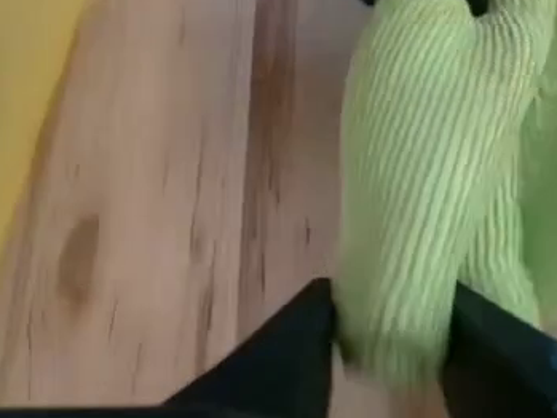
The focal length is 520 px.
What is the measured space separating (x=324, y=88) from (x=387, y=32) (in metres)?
0.057

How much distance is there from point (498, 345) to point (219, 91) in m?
0.132

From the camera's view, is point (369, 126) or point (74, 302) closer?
point (369, 126)

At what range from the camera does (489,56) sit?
3.71 inches

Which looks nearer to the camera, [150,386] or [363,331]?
[363,331]

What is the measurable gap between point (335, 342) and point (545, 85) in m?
0.070

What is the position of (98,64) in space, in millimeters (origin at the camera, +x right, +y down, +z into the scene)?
(-71, -58, 215)

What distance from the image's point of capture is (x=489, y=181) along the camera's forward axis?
9.3cm

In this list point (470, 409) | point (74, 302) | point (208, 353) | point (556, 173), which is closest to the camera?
point (470, 409)

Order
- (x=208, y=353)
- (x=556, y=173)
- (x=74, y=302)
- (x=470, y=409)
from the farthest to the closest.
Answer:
(x=74, y=302), (x=208, y=353), (x=556, y=173), (x=470, y=409)

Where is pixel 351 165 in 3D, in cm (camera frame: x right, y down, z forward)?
(1.4, -0.8, 9.8)

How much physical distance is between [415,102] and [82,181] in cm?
14.2

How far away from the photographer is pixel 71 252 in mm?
188

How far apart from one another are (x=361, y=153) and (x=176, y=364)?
8.9 cm

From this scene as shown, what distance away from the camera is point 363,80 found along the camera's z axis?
99 mm

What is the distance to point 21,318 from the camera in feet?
0.624

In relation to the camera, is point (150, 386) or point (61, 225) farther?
point (61, 225)

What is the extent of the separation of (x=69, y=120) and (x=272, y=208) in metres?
0.107

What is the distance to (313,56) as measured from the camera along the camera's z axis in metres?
0.161

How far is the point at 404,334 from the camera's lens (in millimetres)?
84

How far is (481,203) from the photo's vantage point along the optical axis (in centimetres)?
9.1

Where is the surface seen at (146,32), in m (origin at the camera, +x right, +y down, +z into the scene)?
(-0.051, -0.068, 0.207)

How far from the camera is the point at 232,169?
16.3 centimetres
